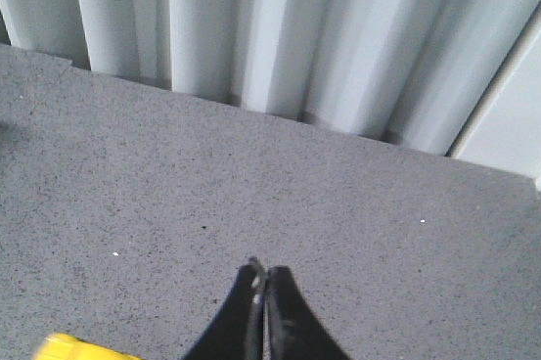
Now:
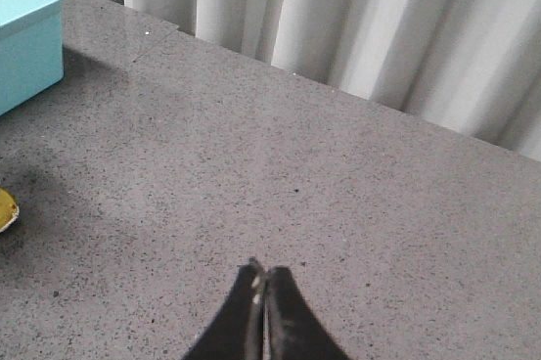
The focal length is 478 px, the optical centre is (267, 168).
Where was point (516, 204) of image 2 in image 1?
[397, 200]
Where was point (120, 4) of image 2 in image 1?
[7, 45]
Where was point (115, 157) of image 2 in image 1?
[27, 227]
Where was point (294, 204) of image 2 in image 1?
[203, 242]
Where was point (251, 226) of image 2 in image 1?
[165, 273]
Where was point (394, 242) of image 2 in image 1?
[293, 261]
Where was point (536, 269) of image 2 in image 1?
[413, 261]
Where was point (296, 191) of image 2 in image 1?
[204, 228]
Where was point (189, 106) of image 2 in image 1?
[93, 155]
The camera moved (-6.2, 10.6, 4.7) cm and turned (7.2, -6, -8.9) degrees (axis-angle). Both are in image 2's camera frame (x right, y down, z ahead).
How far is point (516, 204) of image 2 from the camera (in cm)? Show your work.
Match in image 1: (397, 200)
Lens distortion: small
With the camera's turn undone = (397, 200) rotated by (-7.2, 6, 8.9) degrees = (444, 288)
Disparity in y = 288 - 204 = 84 px
Pixels from centre = 288 - 168 = 120 px
Depth = (focal length × move down - pixels from centre × move ahead) / disparity = (478 × 10.6 - 120 × 4.7) / 84 = (5066.8 - 564) / 84 = 4502.8 / 84 = 53.6 cm
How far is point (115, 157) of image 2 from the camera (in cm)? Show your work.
Match in image 1: (27, 227)
Lens distortion: small
With the camera's turn undone = (27, 227) rotated by (-7.2, 6, 8.9) degrees = (72, 251)
Disparity in y = 251 - 157 = 94 px
Pixels from centre = 251 - 168 = 83 px
Depth = (focal length × move down - pixels from centre × move ahead) / disparity = (478 × 10.6 - 83 × 4.7) / 94 = (5066.8 - 390.1) / 94 = 4676.7 / 94 = 49.8 cm
